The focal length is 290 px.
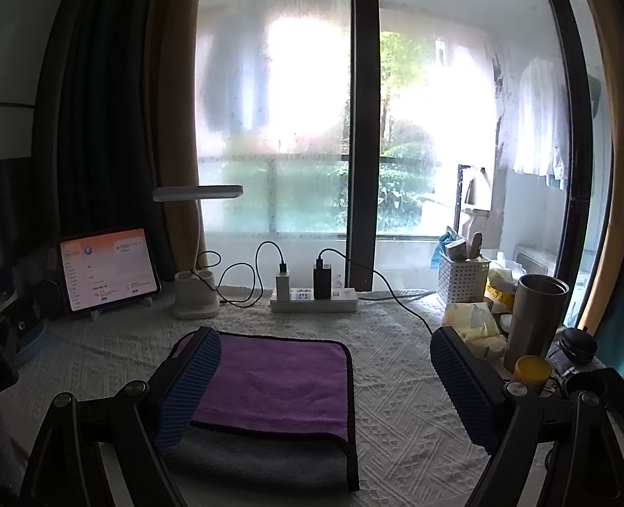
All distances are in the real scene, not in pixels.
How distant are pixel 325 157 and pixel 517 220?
2.242 ft

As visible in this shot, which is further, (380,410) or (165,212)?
(165,212)

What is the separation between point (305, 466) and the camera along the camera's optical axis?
0.242 metres

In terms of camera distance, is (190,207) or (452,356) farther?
(190,207)

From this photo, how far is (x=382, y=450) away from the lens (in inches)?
10.63

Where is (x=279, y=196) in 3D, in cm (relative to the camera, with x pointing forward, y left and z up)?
(77.3, 8.9, 15.4)

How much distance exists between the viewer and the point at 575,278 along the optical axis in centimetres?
79.1

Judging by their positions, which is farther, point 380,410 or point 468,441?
point 380,410

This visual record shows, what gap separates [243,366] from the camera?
16.56 inches

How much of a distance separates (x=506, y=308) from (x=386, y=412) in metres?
0.389

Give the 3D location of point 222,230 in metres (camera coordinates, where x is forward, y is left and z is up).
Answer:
(0.791, 0.253, 0.063)

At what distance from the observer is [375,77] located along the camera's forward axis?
2.098 feet

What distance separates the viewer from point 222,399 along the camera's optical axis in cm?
34.7

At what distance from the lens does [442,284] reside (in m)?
0.620

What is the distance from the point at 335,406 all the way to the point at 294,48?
0.823 metres

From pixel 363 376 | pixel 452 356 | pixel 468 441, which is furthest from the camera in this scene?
pixel 363 376

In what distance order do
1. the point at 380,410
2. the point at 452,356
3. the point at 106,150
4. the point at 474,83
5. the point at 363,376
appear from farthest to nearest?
the point at 474,83, the point at 106,150, the point at 363,376, the point at 380,410, the point at 452,356

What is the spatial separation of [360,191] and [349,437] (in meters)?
0.584

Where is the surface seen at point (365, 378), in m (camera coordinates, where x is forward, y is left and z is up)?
(0.403, -0.079, -0.189)

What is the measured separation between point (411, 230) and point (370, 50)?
51.9 centimetres

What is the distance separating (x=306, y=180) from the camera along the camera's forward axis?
30.05 inches

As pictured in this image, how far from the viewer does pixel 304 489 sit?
0.213 meters

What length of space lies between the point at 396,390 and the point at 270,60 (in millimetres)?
812
